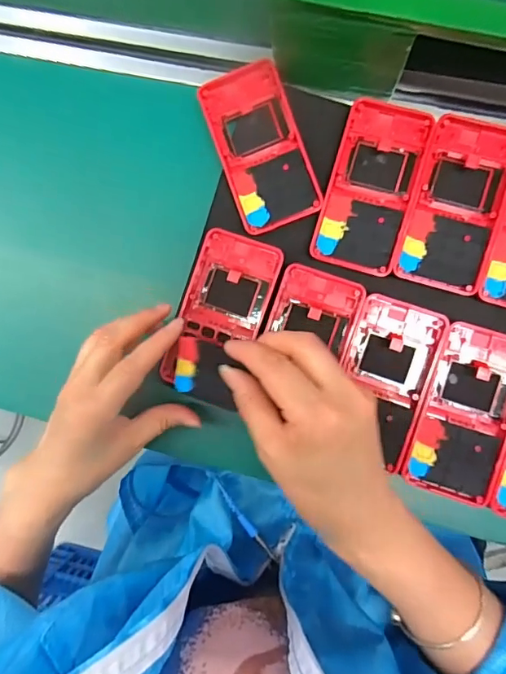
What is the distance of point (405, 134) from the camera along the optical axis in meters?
0.349

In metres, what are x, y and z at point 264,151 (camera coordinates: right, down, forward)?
(0.009, -0.144, 0.360)

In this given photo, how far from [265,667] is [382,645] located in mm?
92

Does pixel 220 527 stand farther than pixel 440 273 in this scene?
Yes

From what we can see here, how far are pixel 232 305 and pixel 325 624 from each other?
228 mm

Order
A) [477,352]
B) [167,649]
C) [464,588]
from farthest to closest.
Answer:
[477,352], [464,588], [167,649]

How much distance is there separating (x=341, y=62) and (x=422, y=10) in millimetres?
77

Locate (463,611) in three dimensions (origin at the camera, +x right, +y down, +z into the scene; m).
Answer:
(0.134, 0.175, 0.311)

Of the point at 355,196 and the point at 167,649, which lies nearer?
the point at 167,649

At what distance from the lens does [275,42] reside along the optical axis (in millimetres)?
330

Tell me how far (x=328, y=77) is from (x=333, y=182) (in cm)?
8.1

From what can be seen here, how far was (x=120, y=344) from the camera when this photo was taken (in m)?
0.323

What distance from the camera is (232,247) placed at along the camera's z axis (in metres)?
0.365

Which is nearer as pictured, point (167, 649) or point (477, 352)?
point (167, 649)

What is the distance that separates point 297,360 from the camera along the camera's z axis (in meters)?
0.282

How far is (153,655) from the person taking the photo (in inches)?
8.75

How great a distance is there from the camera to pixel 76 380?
32.0 cm

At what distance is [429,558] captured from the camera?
31.0 cm

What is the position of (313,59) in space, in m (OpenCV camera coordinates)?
(0.045, -0.207, 0.343)

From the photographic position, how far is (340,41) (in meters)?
0.338

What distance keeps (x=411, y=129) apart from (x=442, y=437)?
0.744 feet

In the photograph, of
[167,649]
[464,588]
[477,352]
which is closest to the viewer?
[167,649]

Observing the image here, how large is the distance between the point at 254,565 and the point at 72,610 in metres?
0.150
